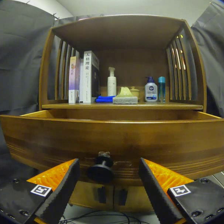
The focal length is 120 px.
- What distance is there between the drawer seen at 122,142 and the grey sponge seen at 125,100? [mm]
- about 205 mm
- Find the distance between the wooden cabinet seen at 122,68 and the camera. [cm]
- about 65.4 cm
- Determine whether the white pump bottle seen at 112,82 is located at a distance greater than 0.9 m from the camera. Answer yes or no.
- no
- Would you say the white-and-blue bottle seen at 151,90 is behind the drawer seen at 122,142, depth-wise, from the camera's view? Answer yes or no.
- yes
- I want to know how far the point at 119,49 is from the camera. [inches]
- about 25.4 in
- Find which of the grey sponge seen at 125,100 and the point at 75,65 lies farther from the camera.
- the point at 75,65
